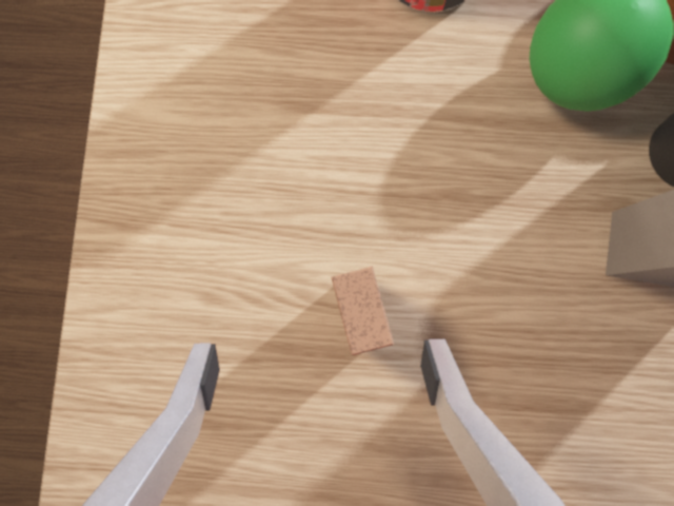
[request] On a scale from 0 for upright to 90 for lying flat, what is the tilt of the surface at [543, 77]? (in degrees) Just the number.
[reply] 3
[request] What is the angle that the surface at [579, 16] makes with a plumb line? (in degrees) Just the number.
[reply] 52
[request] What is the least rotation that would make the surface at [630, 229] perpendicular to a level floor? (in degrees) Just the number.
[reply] 0
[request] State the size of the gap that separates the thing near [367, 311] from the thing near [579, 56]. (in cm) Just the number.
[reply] 14.1
